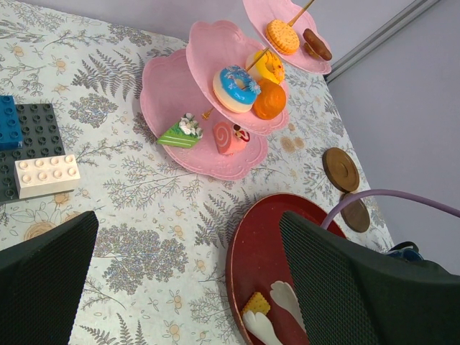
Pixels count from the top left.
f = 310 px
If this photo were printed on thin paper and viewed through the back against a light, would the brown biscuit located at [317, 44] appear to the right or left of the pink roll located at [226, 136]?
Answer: left
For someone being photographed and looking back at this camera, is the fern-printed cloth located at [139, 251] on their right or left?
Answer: right
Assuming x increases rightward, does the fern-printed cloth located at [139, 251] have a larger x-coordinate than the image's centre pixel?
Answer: no
